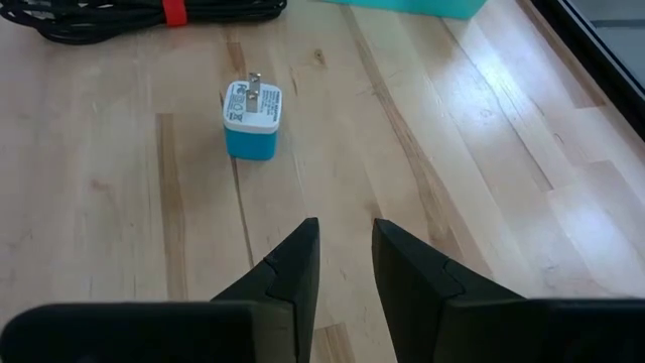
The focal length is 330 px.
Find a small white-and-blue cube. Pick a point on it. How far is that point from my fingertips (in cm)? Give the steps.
Where the fingertips would meet: pixel (353, 238), depth ≈ 10.9 cm
Small white-and-blue cube: pixel (252, 120), depth ≈ 18.5 cm
Forward = object depth − fingertip depth = 18.5 − 10.9 = 7.6 cm
Right of the fingertips ≈ -5.0 cm
Down from the fingertips ≈ -5.3 cm
Total distance = √(forward² + right² + down²) = √(7.6² + (-5.0)² + (-5.3)²) = 10.5 cm
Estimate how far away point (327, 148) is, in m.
0.231
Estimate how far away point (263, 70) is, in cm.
25.5
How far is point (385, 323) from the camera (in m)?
0.182
